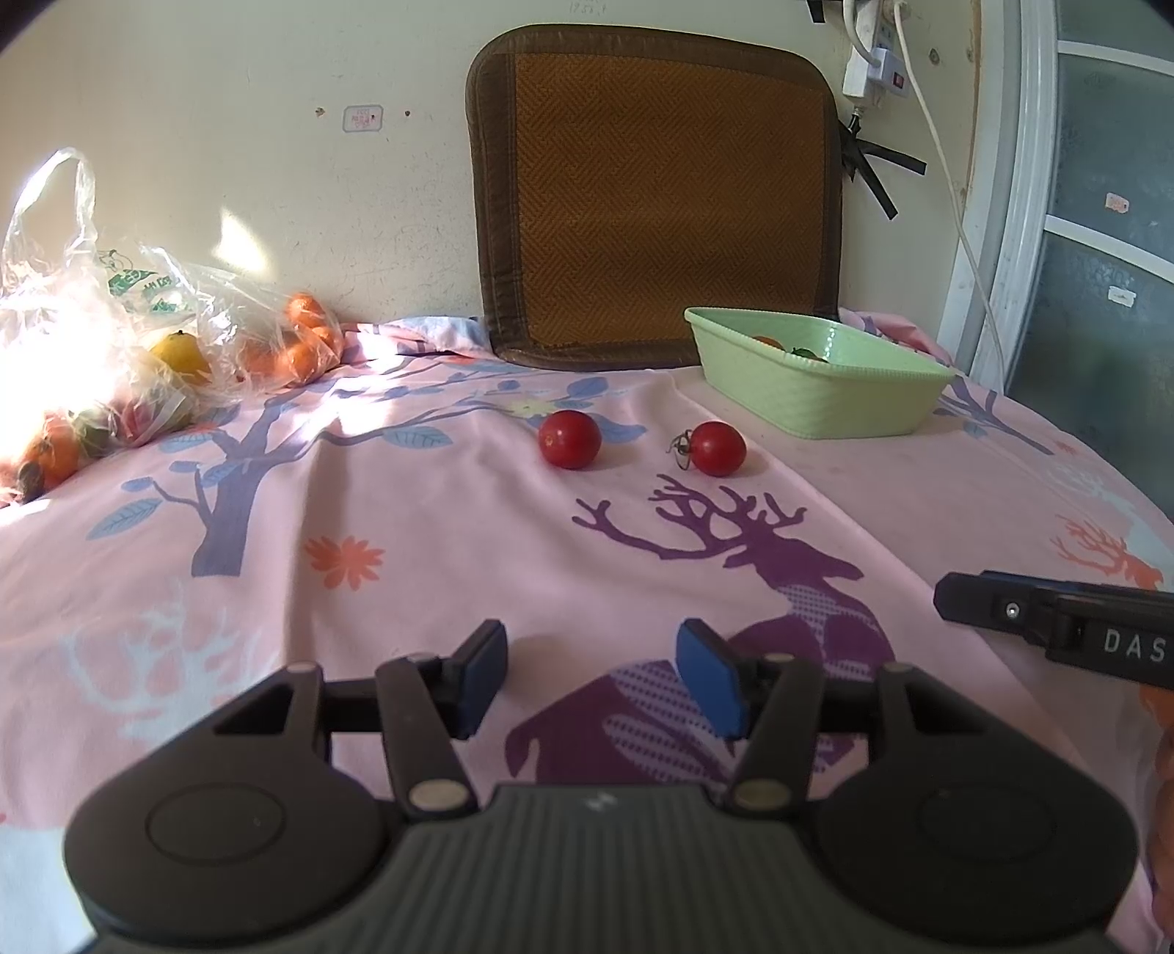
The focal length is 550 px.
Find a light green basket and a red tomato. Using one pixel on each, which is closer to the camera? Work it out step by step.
Light green basket: at (878, 389), depth ~ 30.3 cm
Red tomato: at (569, 435), depth ~ 25.2 cm
Compare the depths: 25.2 < 30.3
Closer: red tomato
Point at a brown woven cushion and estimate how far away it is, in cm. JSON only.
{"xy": [650, 173], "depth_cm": 42.4}
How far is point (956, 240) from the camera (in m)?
0.573
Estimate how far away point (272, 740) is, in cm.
6.2
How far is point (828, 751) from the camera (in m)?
0.134
